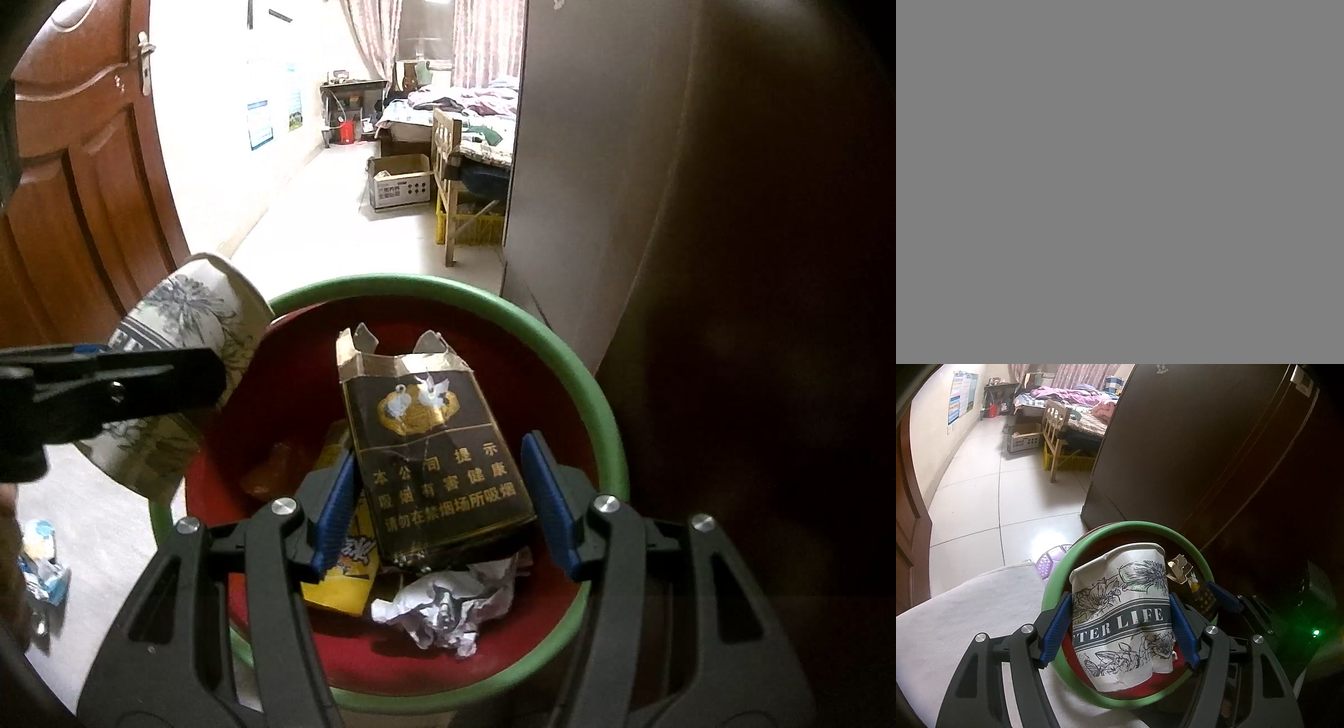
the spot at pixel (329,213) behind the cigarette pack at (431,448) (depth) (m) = 1.5
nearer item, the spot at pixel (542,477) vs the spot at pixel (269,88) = spot at pixel (542,477)
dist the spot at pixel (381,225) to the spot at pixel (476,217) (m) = 0.5
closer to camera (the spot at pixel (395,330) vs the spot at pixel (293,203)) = spot at pixel (395,330)
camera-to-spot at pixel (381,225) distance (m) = 1.5
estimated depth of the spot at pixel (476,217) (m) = 1.1
